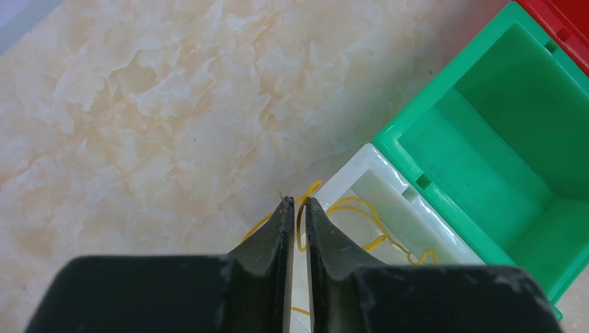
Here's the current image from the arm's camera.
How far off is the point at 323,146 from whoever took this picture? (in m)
0.237 m
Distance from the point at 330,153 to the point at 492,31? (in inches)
5.1 in
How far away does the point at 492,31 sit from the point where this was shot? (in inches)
6.7 in
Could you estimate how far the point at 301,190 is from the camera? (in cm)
23.3 cm
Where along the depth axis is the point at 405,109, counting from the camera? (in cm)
16.5 cm
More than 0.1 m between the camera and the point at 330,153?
Yes
